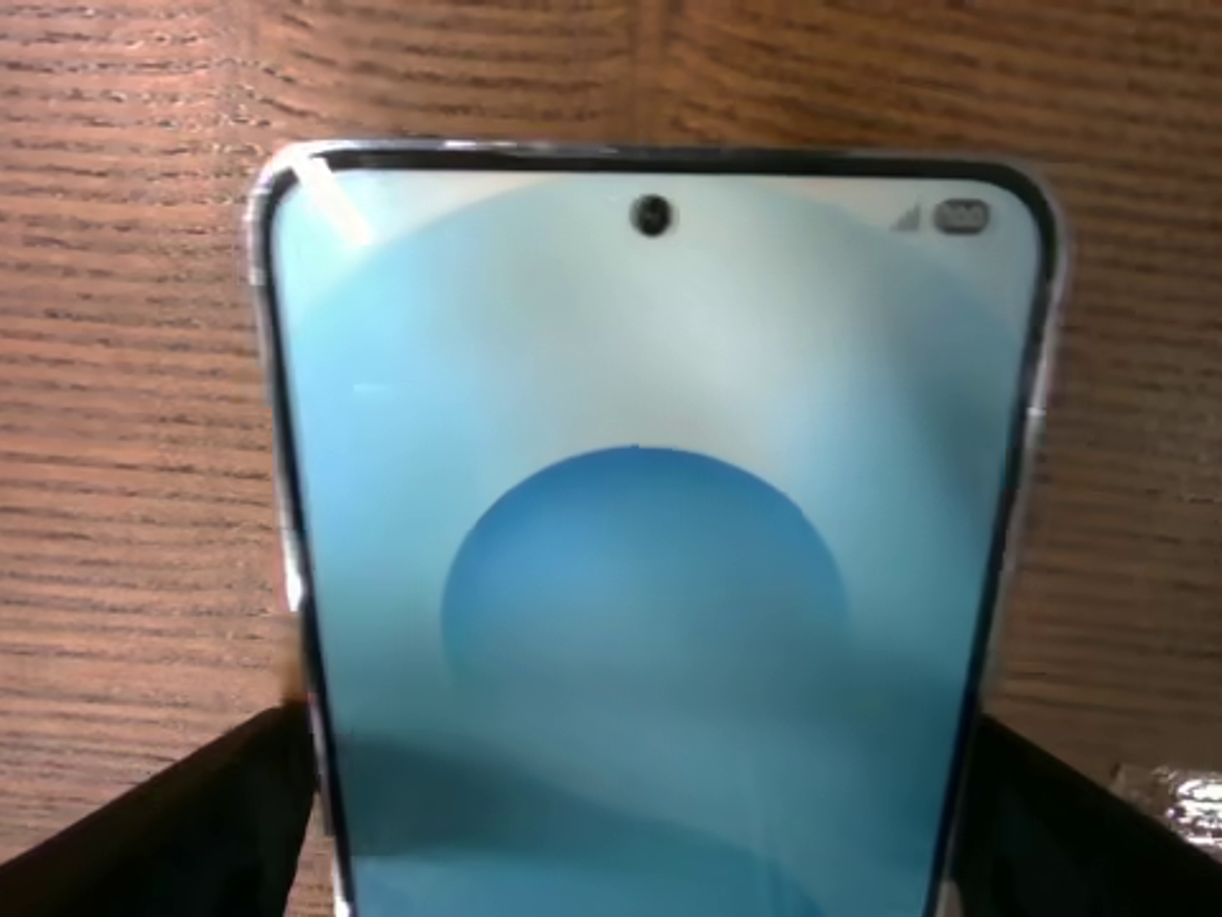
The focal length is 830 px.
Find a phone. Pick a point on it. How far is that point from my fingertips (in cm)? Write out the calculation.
Where the fingertips would meet: at (631, 753), depth: about 9.5 cm
Phone: at (658, 368), depth: about 7.5 cm
Forward = object depth - fingertip depth = 7.5 - 9.5 = -2.0 cm
Right of the fingertips: about 0.3 cm
Down from the fingertips: about -4.2 cm
Distance = sqrt(forward^2 + right^2 + down^2) = sqrt((-2.0)^2 + 0.3^2 + (-4.2)^2) = 4.7 cm
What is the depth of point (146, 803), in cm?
6.9
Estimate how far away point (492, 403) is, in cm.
7.6
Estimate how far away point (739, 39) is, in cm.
7.3
